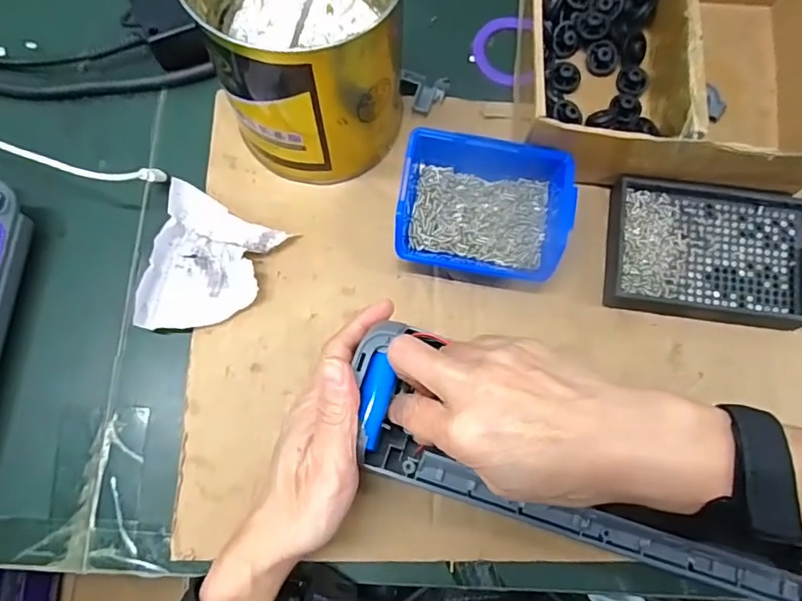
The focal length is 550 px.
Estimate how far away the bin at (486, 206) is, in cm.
37.0
